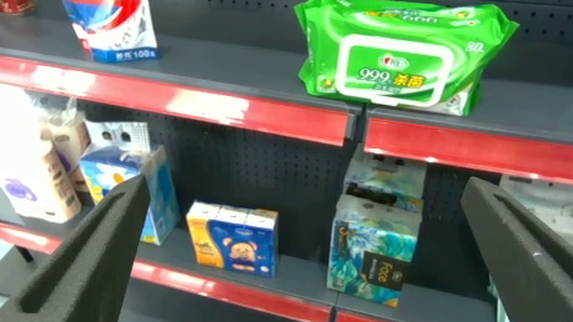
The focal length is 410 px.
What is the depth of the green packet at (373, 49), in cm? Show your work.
Real span ~ 18.9 cm
Opposite edges: (307, 43), (489, 61)
Span in pixels = sqrt((489 - 307)**2 + (61 - 43)**2) = 183 px
Depth = focal length * real span / span in pixels = 410 * 18.9 / 183 = 42.3 cm
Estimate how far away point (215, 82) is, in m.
0.508
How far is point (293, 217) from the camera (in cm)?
87.9
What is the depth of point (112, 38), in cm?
54.2
